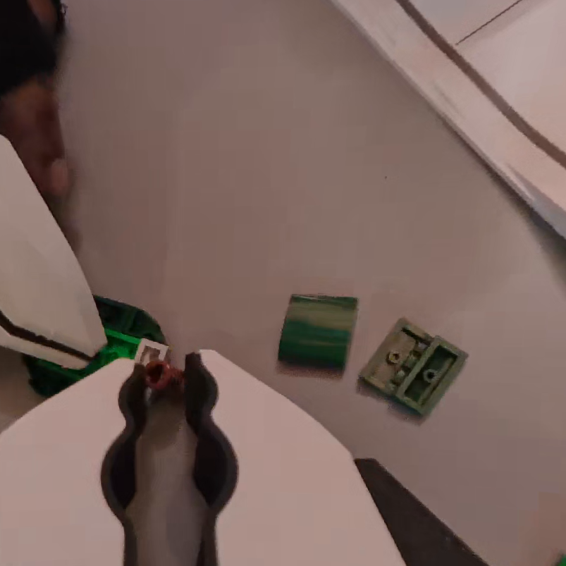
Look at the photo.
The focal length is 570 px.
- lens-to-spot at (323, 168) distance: 16.1 centimetres
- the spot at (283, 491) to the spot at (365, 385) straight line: 5.5 centimetres
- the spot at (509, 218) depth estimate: 14.5 centimetres
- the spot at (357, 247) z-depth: 15.0 centimetres
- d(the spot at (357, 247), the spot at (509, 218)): 3.3 centimetres
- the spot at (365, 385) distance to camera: 13.6 centimetres
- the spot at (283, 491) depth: 8.4 centimetres
